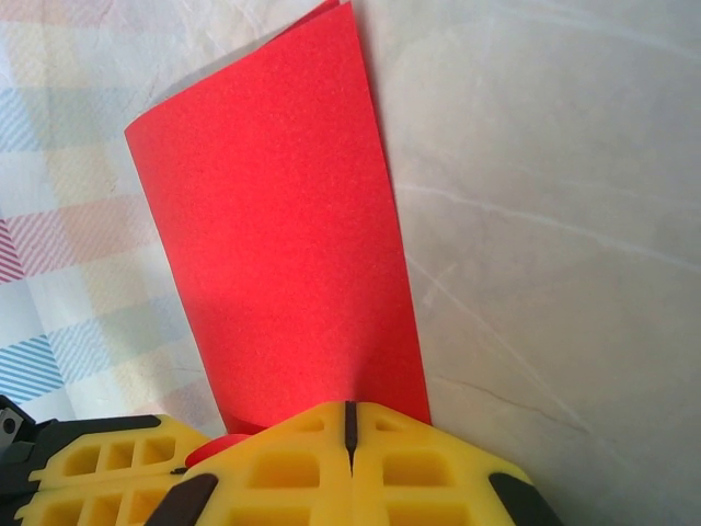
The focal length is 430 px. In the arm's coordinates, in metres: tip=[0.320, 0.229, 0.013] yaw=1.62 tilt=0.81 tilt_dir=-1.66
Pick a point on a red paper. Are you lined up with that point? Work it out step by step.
Red paper: at (261, 167)
Where the gripper would land if lowered straight down: (362, 420)
Gap right in the picture ~ -0.023 m
Gap up in the picture ~ 0.053 m
Picture right, in the arm's axes = (cos(yaw), sin(yaw)) = (cos(1.62), sin(1.62)) = (-0.049, 0.999)
Picture up, in the arm's axes = (-sin(yaw), cos(yaw)) = (-0.999, -0.049)
Move = gap right * picture right + gap up * picture up = -0.023 * (-0.049, 0.999) + 0.053 * (-0.999, -0.049) = (-0.052, -0.026) m
Target = tip + move = (0.320, 0.229) + (-0.052, -0.026) = (0.268, 0.203) m
Distance to move = sqrt((-0.052)**2 + (-0.026)**2) = 0.058 m
Lined up (within 0.02 m)? 0.058 >= 0.02, so no
